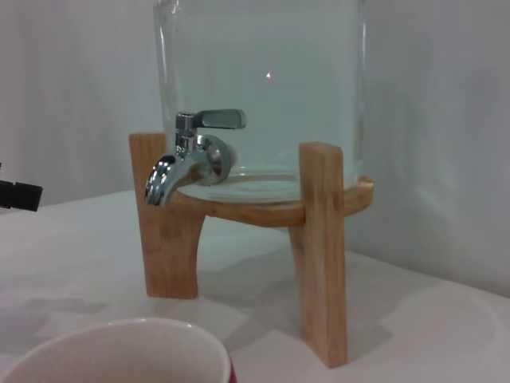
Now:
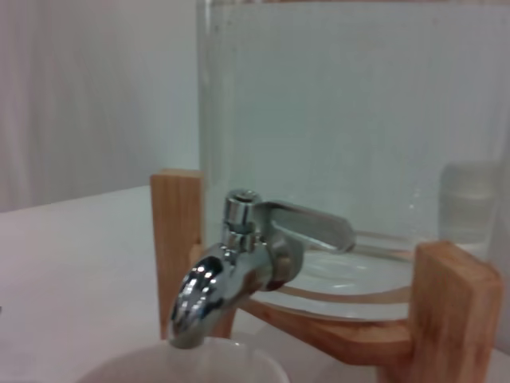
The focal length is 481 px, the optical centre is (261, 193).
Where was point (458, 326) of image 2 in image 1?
[320, 182]
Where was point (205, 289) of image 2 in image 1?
[164, 175]
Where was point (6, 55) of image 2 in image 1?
out of view
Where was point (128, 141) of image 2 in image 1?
[114, 160]
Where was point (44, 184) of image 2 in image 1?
hidden
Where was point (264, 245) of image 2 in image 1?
[202, 150]
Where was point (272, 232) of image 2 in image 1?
[207, 143]
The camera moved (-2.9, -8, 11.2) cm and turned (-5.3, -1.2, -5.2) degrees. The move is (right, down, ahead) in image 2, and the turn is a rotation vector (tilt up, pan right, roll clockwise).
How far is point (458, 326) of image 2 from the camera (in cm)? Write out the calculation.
In image 1: (320, 182)
Lens distortion: small
Corrected for the turn = (320, 182) rotated by (5.3, 1.2, 5.2) degrees = (333, 143)
Shift in y = 143 - 326 = -183 px
Pixels from centre = 143 - 193 = -50 px
Depth = (focal length * move down - pixels from centre * move ahead) / shift = (481 * (-8) - (-50) * 11.2) / (-183) = (-3848 - (-560)) / (-183) = -3288 / (-183) = 18.0 cm
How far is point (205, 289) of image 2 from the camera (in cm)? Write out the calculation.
In image 1: (164, 175)
Lens distortion: small
Corrected for the turn = (164, 175) rotated by (5.3, 1.2, 5.2) degrees = (178, 122)
Shift in y = 122 - 289 = -167 px
Pixels from centre = 122 - 193 = -71 px
Depth = (focal length * move down - pixels from centre * move ahead) / shift = (481 * (-8) - (-71) * 11.2) / (-167) = (-3848 - (-795.2)) / (-167) = -3052.8 / (-167) = 18.3 cm
